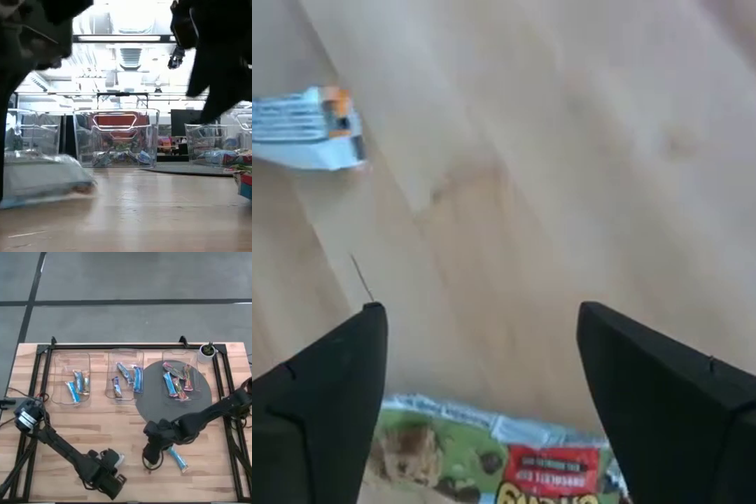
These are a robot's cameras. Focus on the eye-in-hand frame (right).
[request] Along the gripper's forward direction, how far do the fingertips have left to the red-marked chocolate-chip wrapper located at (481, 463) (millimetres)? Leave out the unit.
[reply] 24
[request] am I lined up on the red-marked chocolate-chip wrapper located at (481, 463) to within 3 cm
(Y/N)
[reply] N
